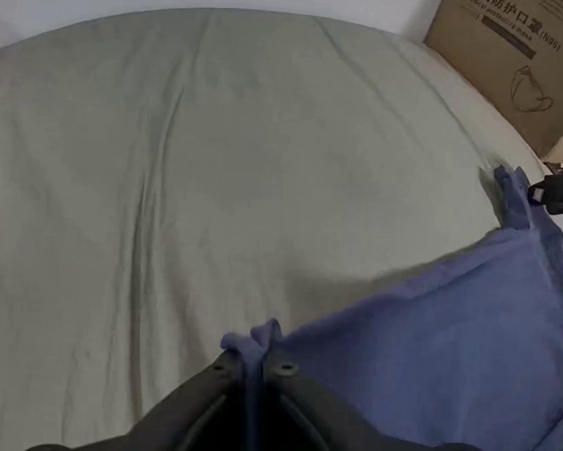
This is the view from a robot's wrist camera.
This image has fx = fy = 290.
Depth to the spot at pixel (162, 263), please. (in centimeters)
20.4 centimeters

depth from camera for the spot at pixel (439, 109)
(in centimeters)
48.5 centimeters

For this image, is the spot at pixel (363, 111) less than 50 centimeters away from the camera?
yes

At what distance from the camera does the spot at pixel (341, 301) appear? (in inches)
8.7 inches

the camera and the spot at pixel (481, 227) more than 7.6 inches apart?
yes

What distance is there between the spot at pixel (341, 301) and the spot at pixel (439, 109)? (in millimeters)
471 millimeters

